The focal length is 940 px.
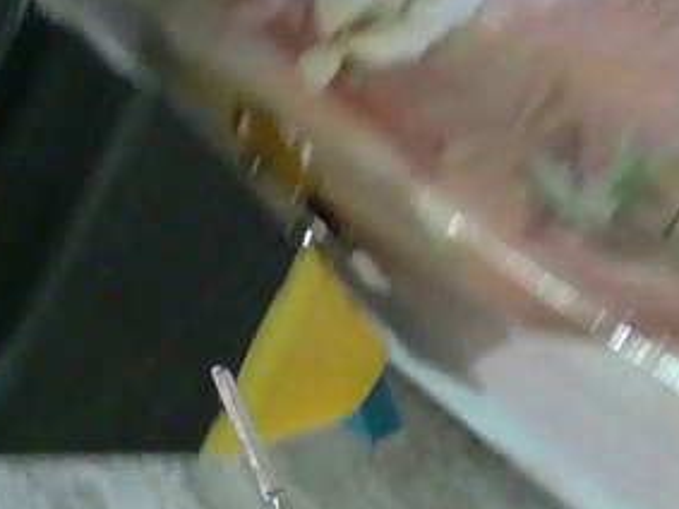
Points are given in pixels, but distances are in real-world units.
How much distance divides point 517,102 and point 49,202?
3.01 inches

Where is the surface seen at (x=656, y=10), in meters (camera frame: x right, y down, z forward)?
(0.053, -0.041, 0.157)

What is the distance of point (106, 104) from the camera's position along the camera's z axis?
5.16 inches

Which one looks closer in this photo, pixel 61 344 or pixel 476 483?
pixel 61 344

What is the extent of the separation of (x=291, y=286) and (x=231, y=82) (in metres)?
0.057

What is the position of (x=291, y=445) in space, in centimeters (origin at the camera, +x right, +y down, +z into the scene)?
(-1.2, 4.7, 23.1)

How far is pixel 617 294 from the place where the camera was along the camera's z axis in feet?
0.437

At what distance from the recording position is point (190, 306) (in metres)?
0.135

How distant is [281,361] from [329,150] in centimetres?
4.0

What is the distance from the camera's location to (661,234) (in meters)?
0.136

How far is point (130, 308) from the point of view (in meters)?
0.132

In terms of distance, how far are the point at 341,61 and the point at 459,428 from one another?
0.095m

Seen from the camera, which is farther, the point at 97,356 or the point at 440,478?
the point at 440,478

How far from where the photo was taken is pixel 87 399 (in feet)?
0.434

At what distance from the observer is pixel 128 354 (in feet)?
0.436

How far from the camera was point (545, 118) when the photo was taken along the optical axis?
0.152m

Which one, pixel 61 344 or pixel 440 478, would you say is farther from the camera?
pixel 440 478
